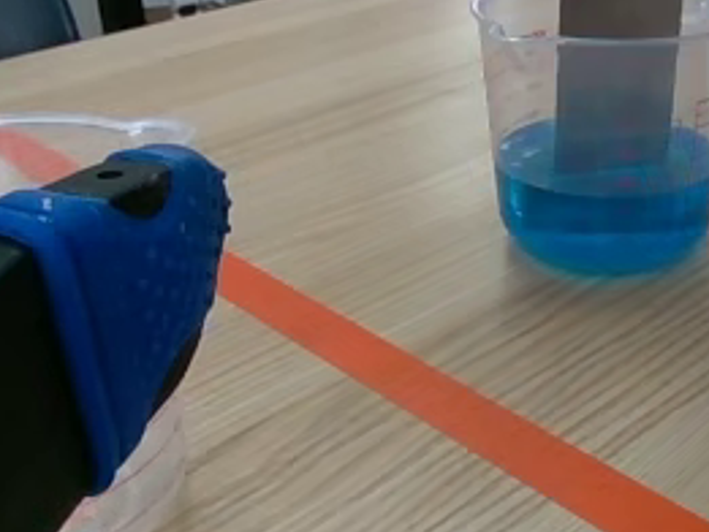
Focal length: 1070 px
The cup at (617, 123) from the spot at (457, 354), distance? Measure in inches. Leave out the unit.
3.4

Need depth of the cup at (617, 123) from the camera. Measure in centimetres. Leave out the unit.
32.3

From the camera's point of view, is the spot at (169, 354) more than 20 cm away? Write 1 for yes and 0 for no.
0

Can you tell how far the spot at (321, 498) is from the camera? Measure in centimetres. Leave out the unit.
27.0

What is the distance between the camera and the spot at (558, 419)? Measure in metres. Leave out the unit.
0.290

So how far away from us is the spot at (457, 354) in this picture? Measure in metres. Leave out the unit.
0.324

